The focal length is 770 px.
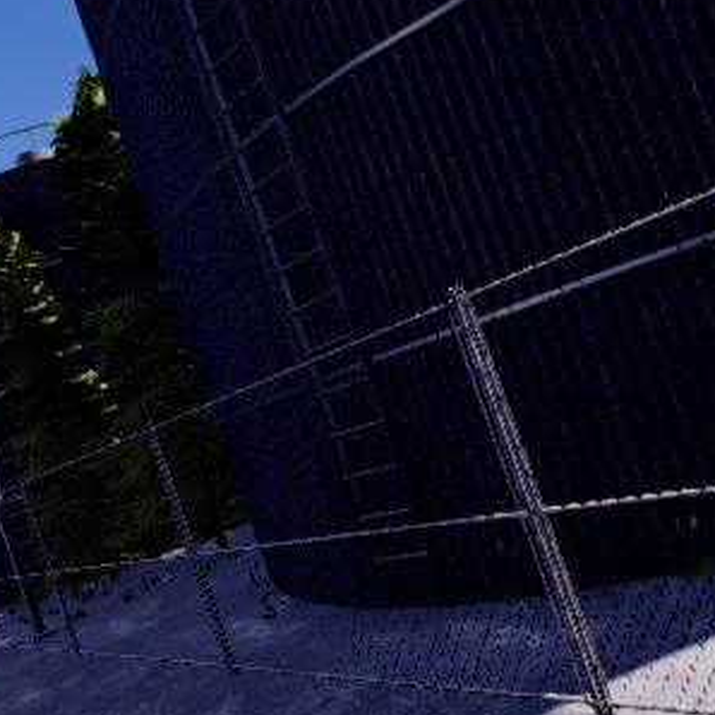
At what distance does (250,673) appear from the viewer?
9.08 meters

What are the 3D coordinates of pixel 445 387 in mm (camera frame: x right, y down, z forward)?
(975, 319, 8355)

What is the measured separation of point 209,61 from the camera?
928 centimetres

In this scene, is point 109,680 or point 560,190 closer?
point 560,190

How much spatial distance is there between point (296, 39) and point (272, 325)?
349 centimetres

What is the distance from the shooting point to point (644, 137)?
710cm

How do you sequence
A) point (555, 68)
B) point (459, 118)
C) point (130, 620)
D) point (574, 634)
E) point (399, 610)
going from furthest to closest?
1. point (130, 620)
2. point (399, 610)
3. point (459, 118)
4. point (555, 68)
5. point (574, 634)

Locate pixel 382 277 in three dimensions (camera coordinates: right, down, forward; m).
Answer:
(0.30, -0.91, 8.60)

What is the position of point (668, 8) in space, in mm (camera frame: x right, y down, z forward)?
(2887, -3235, 6931)

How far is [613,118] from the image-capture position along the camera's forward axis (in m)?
7.18

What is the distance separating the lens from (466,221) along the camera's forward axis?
26.0ft

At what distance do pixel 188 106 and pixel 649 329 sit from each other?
263 inches

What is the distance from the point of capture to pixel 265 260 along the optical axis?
9.16 m

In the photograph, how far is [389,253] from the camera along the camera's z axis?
27.8 feet

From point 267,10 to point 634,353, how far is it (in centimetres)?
569

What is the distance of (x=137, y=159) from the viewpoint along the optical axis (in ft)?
41.7

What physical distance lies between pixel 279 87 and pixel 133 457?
1218cm

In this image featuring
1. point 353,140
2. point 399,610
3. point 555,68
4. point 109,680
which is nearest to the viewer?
point 555,68

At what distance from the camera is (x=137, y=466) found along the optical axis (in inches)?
733

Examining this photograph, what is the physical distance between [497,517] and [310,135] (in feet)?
17.0

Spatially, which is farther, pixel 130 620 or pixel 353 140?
pixel 130 620

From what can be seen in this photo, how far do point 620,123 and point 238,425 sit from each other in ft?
23.7

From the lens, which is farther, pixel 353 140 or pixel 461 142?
pixel 353 140
